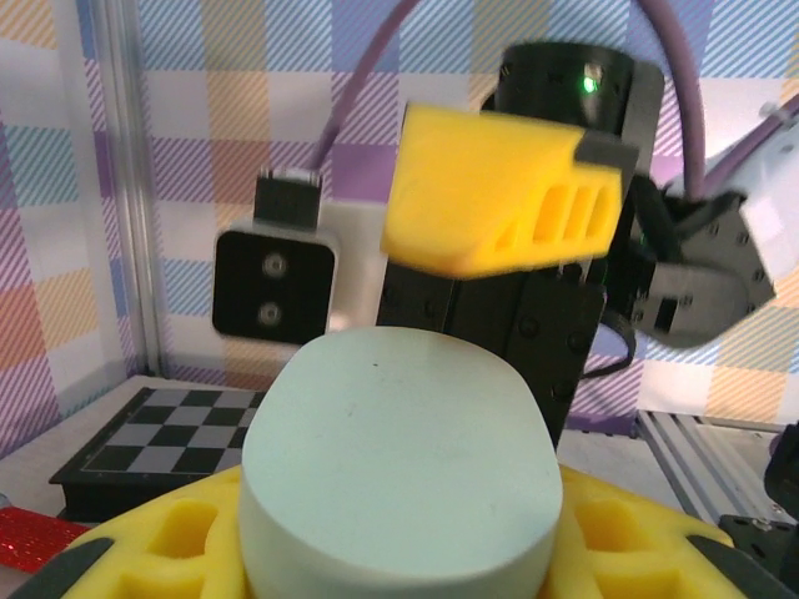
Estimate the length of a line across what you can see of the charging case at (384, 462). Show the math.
Physical size ≈ 4.1 cm
Edge pixels: (242, 462), (556, 462)
Size in pixels = 556 − 242 = 314 px
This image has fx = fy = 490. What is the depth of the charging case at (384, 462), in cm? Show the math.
Distance from the camera = focal length × physical size / size in pixels = 490 × 4.1 / 314 = 6.4 cm
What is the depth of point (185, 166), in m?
0.700
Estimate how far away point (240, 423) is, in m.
0.530
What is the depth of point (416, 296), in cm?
15.9
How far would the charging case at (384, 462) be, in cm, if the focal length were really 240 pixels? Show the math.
Distance from the camera = focal length × physical size / size in pixels = 240 × 4.1 / 314 = 3.1 cm
